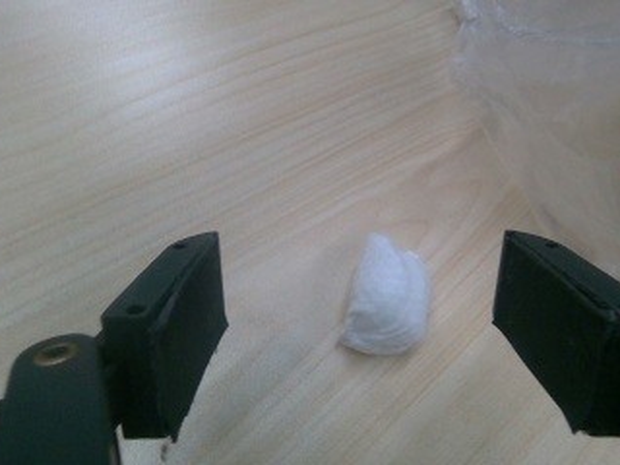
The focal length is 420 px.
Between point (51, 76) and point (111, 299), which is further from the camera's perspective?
point (51, 76)

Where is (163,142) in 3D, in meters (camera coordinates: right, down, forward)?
(-0.066, -0.041, 0.192)

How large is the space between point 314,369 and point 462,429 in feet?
0.180

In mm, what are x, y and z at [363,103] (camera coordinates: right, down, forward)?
(29, -69, 225)

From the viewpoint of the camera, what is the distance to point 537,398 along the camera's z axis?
152 millimetres

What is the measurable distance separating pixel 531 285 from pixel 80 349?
0.280 feet

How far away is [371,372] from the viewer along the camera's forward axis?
0.490ft

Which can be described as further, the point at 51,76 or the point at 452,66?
the point at 452,66

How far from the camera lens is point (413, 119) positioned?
224mm

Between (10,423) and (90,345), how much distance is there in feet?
0.050

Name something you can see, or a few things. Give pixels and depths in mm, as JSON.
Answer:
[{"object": "small crumpled white wad", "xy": [384, 295], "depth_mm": 139}]

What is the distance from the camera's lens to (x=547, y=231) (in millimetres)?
196

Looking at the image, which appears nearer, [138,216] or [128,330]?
[128,330]

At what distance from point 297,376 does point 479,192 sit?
125mm

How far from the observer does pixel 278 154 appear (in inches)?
7.79

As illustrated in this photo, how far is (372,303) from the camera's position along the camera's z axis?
0.139 m

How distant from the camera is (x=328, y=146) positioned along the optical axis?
0.672 ft

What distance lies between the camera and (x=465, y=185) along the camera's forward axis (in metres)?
0.204
